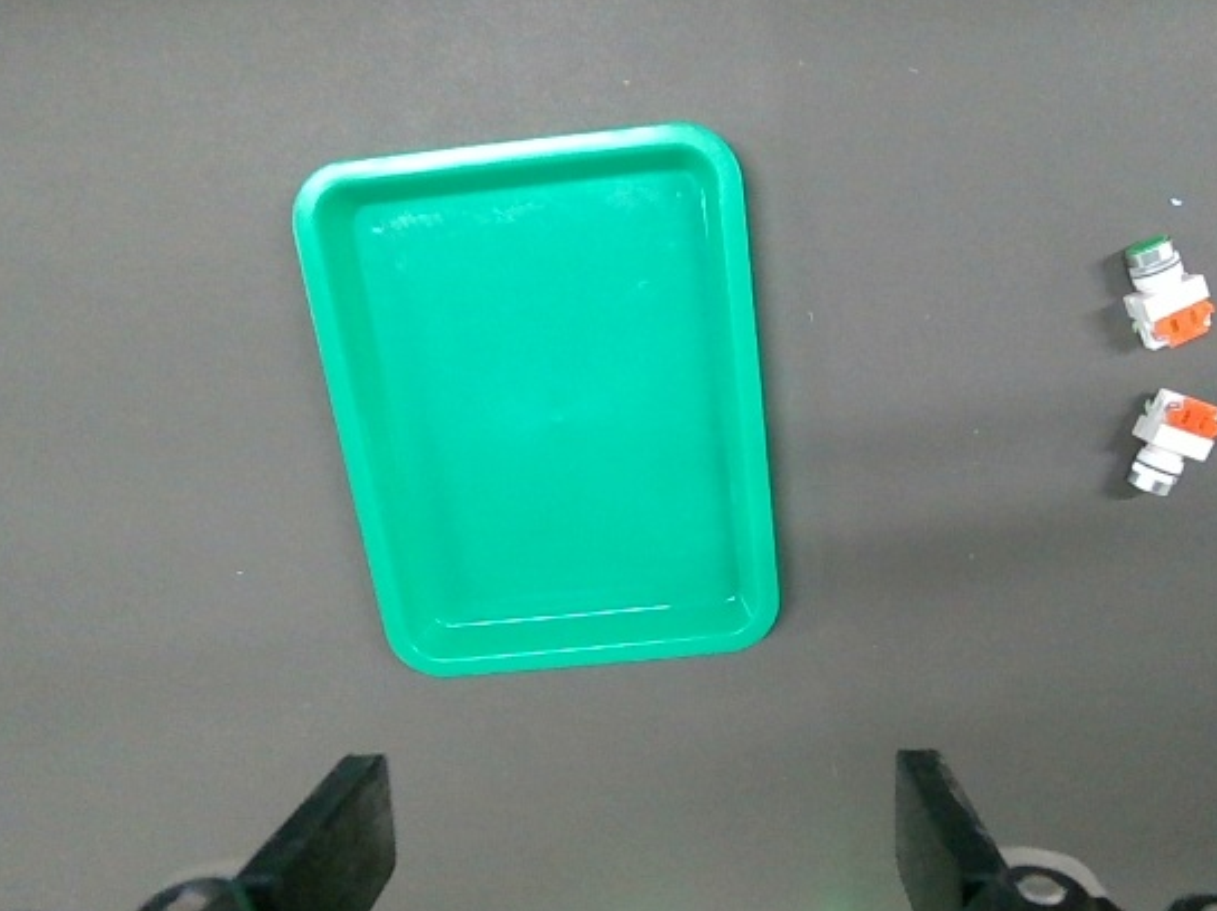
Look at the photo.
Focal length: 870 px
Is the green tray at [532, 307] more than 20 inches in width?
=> Nope
